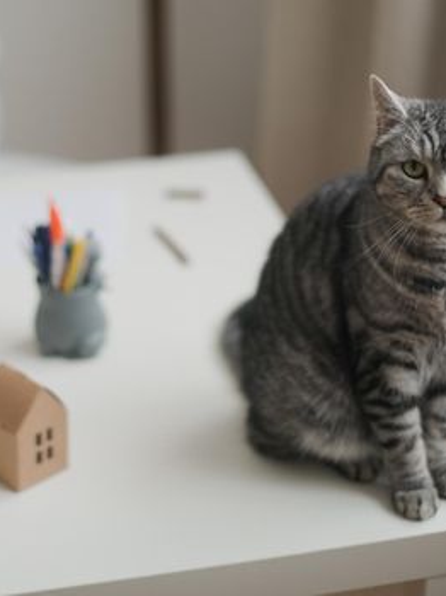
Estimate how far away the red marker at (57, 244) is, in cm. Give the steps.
Opposite edges: (55, 201), (58, 288)
Real span parallel to the image plane ≈ 10.6 cm
Span in pixels = √((58 - 55)² + (288 - 201)²) = 87 px
Focal length ≈ 1250 px
Distance = focal length · real span / span in pixels = 1250 · 10.6 / 87 = 152.3 cm
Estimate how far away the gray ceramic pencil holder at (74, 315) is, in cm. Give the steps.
Opposite edges: (92, 281), (92, 357)
Real span parallel to the image plane ≈ 9.3 cm
Span in pixels = 357 - 281 = 76 px
Distance = focal length · real span / span in pixels = 1250 · 9.3 / 76 = 153.0 cm
